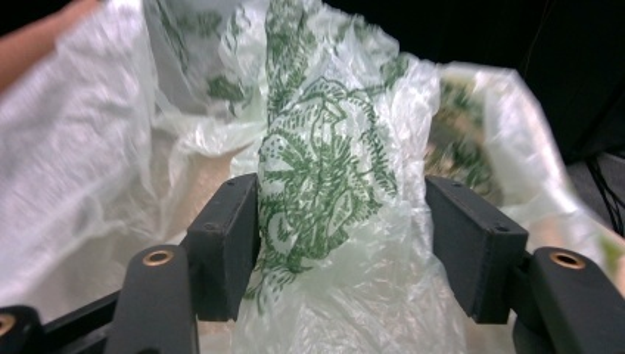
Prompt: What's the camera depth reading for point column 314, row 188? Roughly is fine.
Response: Close to 0.1 m.

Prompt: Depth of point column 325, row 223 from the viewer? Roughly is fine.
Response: It's 0.1 m away.

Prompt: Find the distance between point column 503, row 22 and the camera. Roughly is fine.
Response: Point column 503, row 22 sits about 1.4 m away.

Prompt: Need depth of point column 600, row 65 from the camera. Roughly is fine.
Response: Estimated at 1.2 m.

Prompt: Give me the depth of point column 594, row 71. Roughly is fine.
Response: Roughly 1.3 m from the viewpoint.

